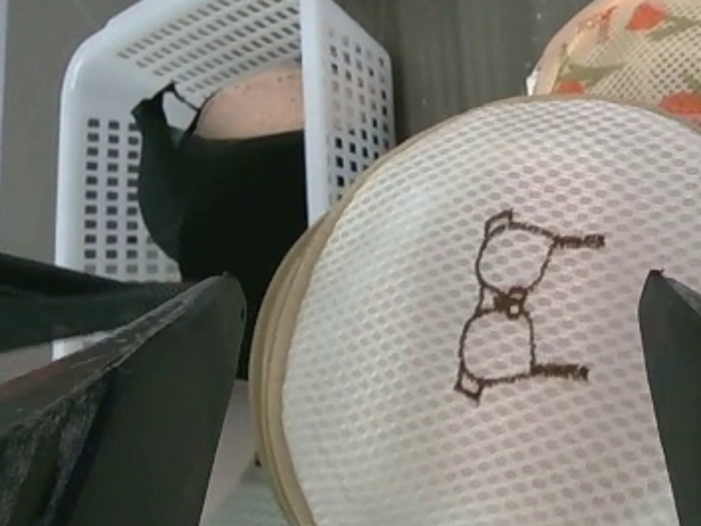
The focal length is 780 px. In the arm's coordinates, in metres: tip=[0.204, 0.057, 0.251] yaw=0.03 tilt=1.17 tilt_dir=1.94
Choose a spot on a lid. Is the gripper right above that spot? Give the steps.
Lid: at (541, 380)
Where the gripper would land: (618, 300)
Gap right in the picture ≈ -0.018 m
Gap up in the picture ≈ -0.020 m
Picture right, in the arm's axes = (cos(yaw), sin(yaw)) = (cos(0.03), sin(0.03)) = (1.000, 0.030)
Picture up, in the arm's axes = (-sin(yaw), cos(yaw)) = (-0.030, 1.000)
Move = gap right × picture right + gap up × picture up = -0.018 × (1.000, 0.030) + (-0.020) × (-0.030, 1.000) = (-0.017, -0.021) m
Target = tip + move = (0.204, 0.057) + (-0.017, -0.021) = (0.187, 0.036) m
Distance to move = √((-0.017)² + (-0.021)²) = 0.027 m
Lined up (within 0.02 m)? 0.027 ≥ 0.02, so no
